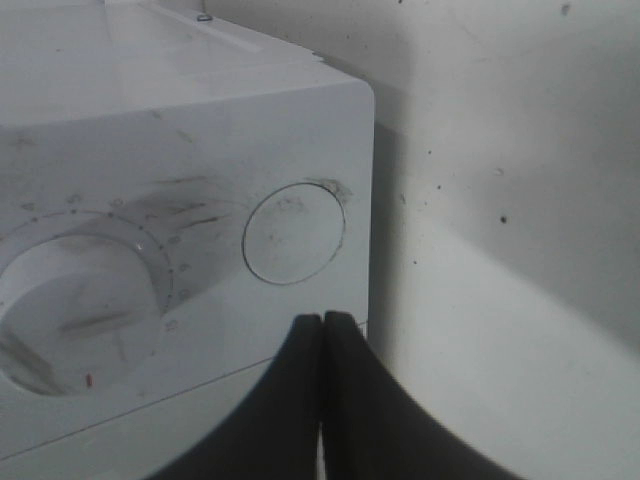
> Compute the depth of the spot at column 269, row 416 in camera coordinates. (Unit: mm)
The spot at column 269, row 416 is at a depth of 75 millimetres.
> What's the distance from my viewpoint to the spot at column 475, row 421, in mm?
From the viewpoint of this photo, the spot at column 475, row 421 is 170 millimetres away.
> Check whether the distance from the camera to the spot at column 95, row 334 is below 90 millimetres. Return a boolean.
false
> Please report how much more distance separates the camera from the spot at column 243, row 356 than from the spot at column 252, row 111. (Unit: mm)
Relative to the spot at column 252, row 111, the spot at column 243, row 356 is further back by 32 millimetres.
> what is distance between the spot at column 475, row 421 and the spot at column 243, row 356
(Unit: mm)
Measured in 3D, the distance from the spot at column 475, row 421 to the spot at column 243, row 356 is 81 millimetres.
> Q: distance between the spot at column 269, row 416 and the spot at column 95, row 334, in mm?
The Euclidean distance from the spot at column 269, row 416 to the spot at column 95, row 334 measures 65 millimetres.
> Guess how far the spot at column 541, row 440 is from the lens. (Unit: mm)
Measured from the camera, the spot at column 541, row 440 is 143 millimetres away.
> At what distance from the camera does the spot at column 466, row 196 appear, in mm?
The distance from the camera to the spot at column 466, row 196 is 150 millimetres.
